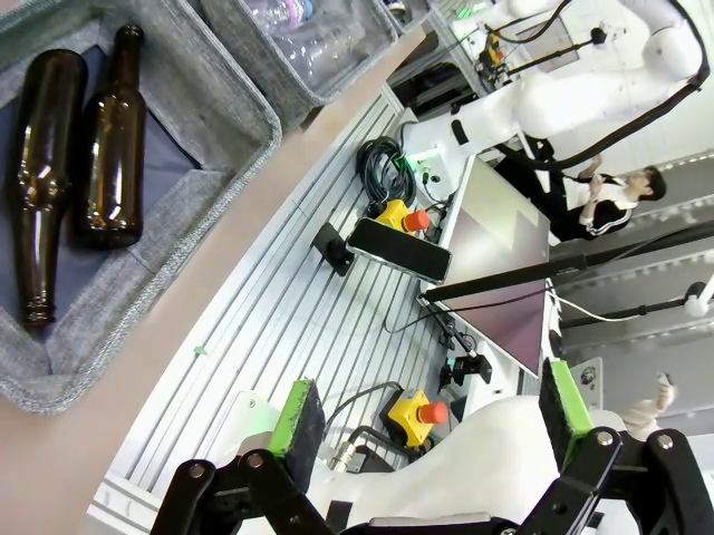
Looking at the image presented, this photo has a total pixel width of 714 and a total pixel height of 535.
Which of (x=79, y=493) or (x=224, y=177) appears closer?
(x=79, y=493)

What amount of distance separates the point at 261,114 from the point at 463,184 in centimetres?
81.5

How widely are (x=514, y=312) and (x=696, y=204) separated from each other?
9.361ft

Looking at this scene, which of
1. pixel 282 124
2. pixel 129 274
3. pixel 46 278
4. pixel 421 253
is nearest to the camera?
pixel 46 278

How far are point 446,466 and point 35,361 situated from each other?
30.4 cm

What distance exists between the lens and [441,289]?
26.37 inches

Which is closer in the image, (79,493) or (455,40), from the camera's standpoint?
(79,493)

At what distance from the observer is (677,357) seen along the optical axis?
183.8 centimetres

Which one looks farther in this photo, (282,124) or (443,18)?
(443,18)

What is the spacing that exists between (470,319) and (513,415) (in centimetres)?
56.3

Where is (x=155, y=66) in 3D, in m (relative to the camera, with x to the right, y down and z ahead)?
(-0.180, -0.185, 0.297)

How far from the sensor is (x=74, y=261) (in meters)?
0.247

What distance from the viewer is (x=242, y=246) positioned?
0.379m

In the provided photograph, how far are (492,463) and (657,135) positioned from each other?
3.713 meters

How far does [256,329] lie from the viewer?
1.766 feet

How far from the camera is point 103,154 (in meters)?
0.236

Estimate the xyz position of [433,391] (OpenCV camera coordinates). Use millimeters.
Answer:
(161, 249, 820)

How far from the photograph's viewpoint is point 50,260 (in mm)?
207

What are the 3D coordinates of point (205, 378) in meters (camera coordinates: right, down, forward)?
(-0.187, 0.129, 0.465)

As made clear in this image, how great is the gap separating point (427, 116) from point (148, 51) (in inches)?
73.65

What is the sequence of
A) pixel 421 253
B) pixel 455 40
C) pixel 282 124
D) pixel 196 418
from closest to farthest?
pixel 282 124, pixel 196 418, pixel 421 253, pixel 455 40

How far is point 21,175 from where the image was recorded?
0.624ft

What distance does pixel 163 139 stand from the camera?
31.9 cm
